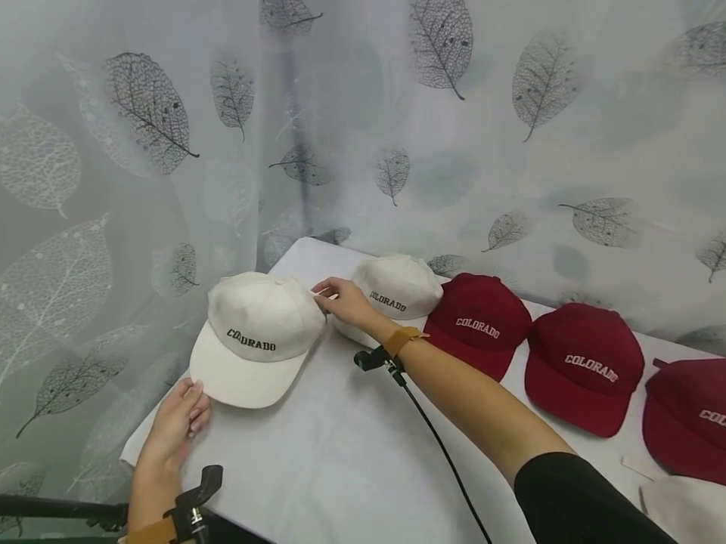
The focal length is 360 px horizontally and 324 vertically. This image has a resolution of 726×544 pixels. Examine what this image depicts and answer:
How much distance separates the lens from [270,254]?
84.8 cm

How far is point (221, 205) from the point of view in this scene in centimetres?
56.4

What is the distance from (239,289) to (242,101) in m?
0.310

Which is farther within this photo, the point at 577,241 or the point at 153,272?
the point at 577,241

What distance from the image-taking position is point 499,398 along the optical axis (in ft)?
1.366

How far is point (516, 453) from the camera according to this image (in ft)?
1.254

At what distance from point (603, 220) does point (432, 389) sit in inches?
17.92

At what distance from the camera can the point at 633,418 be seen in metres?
0.617

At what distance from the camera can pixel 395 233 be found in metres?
0.807

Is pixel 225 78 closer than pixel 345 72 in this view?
Yes

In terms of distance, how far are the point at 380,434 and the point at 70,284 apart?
47.7 cm

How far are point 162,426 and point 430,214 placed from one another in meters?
0.612

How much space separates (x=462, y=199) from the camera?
2.279 feet

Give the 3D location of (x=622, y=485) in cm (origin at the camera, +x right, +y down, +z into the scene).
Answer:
(38.2, 34.9, 54.7)

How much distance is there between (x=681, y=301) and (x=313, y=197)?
736mm

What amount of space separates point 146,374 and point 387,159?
22.93 inches

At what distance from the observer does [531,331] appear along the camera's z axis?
70.1 cm

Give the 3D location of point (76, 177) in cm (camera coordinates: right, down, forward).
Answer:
(-23.9, -8.8, 28.6)

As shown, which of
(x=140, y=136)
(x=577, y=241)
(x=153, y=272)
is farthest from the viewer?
(x=577, y=241)

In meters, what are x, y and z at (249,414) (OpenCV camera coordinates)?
(-0.193, 0.269, 0.597)

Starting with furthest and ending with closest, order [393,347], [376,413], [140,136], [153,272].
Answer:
[376,413] → [393,347] → [153,272] → [140,136]

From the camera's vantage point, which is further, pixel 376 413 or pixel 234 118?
pixel 376 413

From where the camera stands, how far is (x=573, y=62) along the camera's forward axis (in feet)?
1.590
